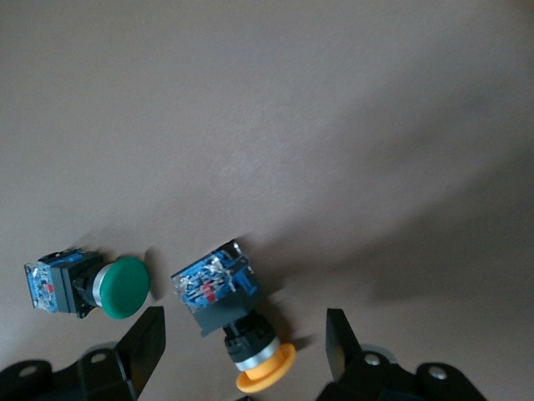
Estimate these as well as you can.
Question: Is the green-capped button within a radius of 12cm around the gripper fingertips? True or false?
Answer: true

